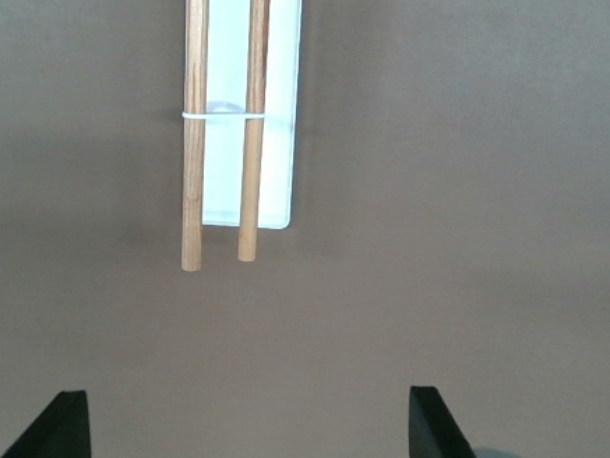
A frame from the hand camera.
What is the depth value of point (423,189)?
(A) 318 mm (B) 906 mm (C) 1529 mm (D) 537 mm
D
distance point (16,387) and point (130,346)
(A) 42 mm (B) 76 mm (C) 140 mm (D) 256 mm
C
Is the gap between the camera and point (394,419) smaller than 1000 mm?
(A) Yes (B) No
A
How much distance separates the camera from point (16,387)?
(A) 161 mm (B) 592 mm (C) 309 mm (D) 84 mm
B
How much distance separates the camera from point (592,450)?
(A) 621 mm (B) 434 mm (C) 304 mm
A
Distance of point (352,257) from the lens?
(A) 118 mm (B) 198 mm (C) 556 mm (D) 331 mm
C
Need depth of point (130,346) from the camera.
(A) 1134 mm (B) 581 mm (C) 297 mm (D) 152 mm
B
